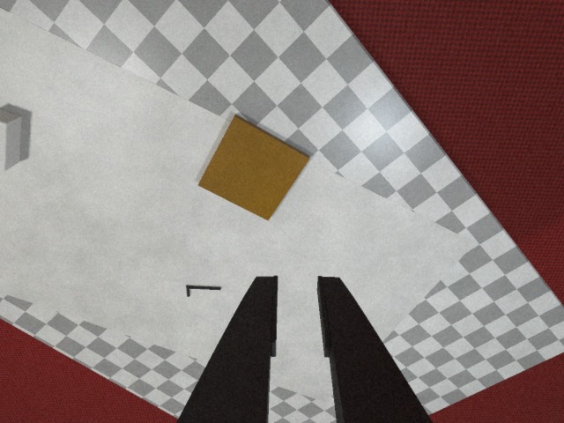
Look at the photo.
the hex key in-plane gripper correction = Left by 0.111 metres / down by 0.231 metres.
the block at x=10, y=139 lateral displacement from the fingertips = Left by 0.274 metres.
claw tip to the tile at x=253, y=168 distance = 0.277 metres.
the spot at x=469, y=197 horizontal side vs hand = Right.
